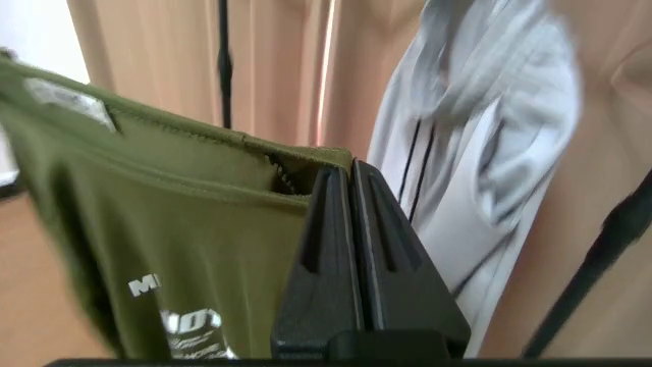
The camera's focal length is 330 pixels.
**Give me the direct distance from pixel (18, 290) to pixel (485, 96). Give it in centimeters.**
158.6 cm.

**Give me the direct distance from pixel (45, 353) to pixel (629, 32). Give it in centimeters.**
153.5 cm.

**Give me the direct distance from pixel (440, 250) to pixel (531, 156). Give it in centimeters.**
11.8 cm.

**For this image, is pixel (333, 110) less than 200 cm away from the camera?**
Yes.

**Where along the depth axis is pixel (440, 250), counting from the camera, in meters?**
0.306 m.

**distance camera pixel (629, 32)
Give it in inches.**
17.1 in.

